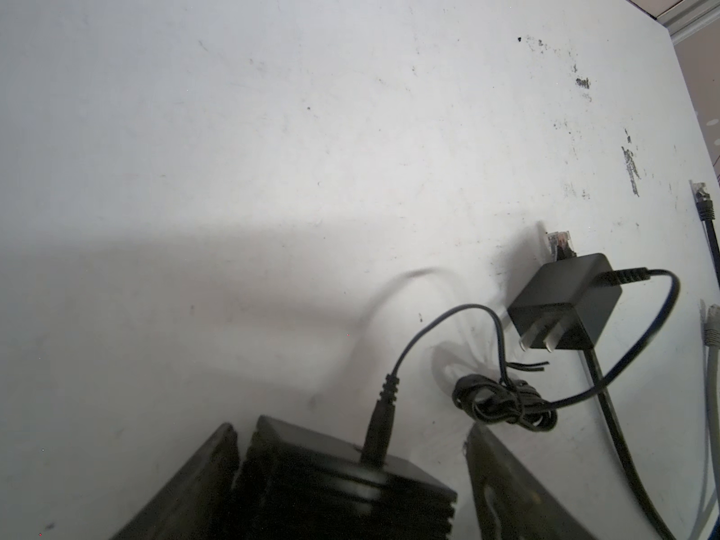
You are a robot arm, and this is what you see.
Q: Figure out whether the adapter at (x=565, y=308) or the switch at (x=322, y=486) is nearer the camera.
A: The switch.
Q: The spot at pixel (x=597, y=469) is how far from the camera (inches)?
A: Roughly 7.5in.
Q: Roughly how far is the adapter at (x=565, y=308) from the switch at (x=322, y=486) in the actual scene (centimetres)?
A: Roughly 13.5cm.
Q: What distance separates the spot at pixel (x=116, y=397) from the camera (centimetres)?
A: Roughly 8.5cm.
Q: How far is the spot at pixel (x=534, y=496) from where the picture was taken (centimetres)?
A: Roughly 6.8cm.
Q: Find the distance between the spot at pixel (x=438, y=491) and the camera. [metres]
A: Roughly 0.086m.
